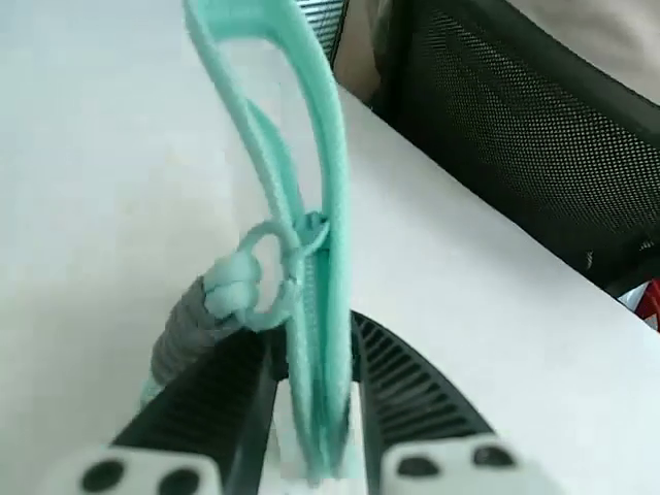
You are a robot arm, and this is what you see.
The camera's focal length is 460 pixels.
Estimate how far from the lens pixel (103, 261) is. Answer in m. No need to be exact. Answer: 0.32 meters.
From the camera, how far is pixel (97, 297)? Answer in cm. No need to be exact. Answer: 30 centimeters.
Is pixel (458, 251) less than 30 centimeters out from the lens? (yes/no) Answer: No.
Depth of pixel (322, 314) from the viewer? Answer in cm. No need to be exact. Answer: 12 centimeters.
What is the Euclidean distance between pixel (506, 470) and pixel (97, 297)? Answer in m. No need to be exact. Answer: 0.29 meters.
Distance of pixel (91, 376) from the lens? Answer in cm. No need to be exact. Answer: 27 centimeters.
